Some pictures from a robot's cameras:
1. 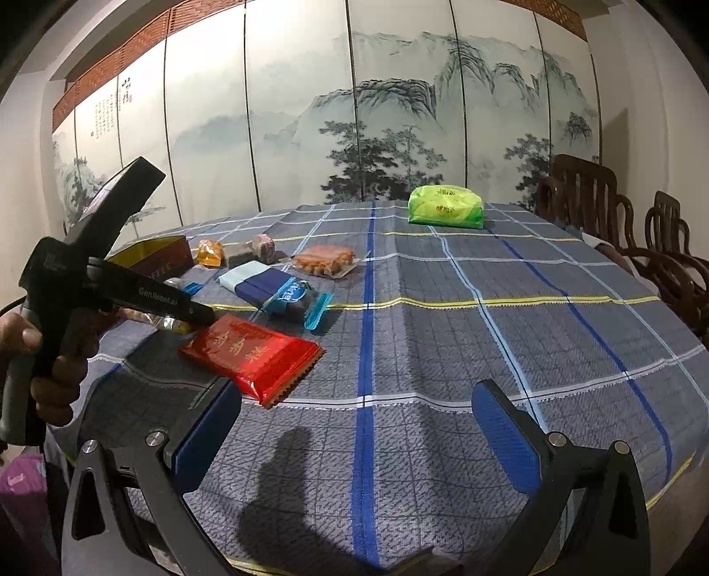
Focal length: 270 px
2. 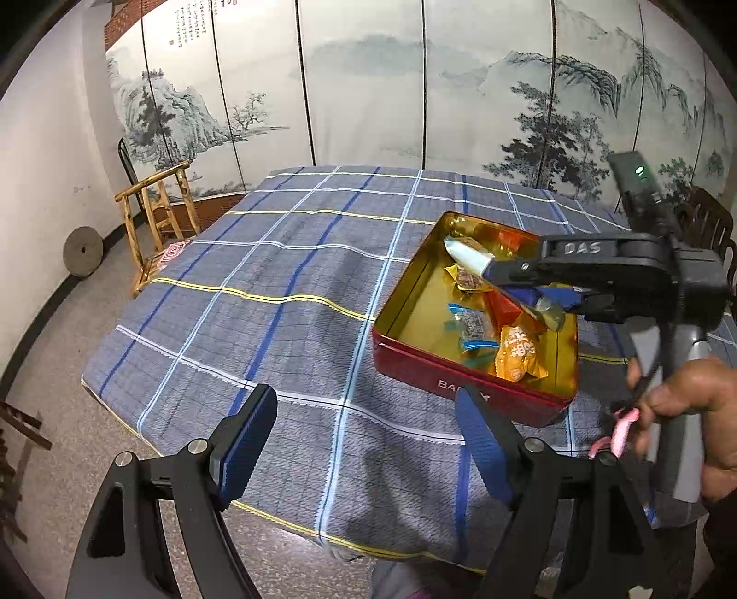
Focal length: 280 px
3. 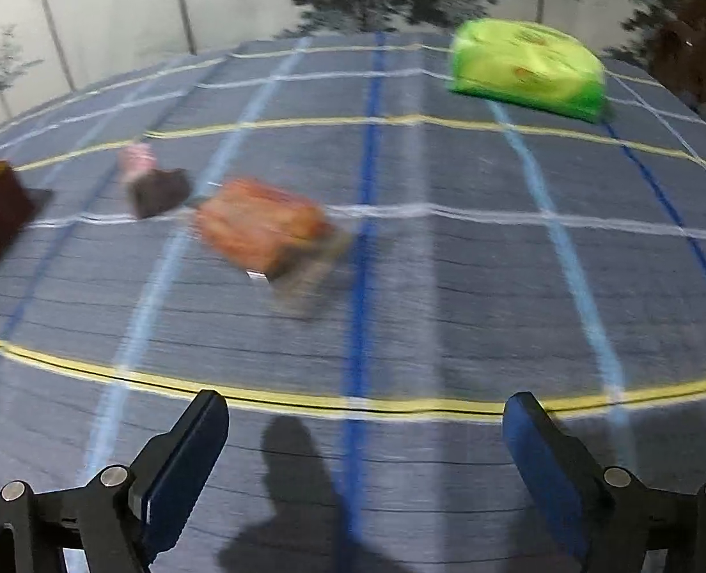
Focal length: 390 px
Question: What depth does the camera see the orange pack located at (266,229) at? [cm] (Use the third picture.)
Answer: Looks like 17.3 cm.

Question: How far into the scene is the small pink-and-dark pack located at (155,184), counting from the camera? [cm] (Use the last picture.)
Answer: It's roughly 21.3 cm from the lens.

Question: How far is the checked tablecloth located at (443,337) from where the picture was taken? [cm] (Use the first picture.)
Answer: Approximately 20.0 cm.

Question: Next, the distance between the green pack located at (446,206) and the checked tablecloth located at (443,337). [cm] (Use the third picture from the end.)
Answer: Close to 31.6 cm.

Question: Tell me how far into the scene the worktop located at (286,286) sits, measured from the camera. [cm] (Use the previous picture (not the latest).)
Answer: It's roughly 33.4 cm from the lens.

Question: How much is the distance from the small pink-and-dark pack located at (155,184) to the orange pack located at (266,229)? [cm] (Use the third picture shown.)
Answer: Close to 9.8 cm.

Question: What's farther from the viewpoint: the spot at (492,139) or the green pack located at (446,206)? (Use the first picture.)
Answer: The spot at (492,139) is deeper.

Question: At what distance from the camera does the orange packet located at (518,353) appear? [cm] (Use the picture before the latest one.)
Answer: 21.6 cm from the camera.

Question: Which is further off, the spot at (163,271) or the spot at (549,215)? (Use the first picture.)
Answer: The spot at (549,215) is further.

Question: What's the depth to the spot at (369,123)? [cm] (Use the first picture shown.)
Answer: The depth is 97.9 cm.

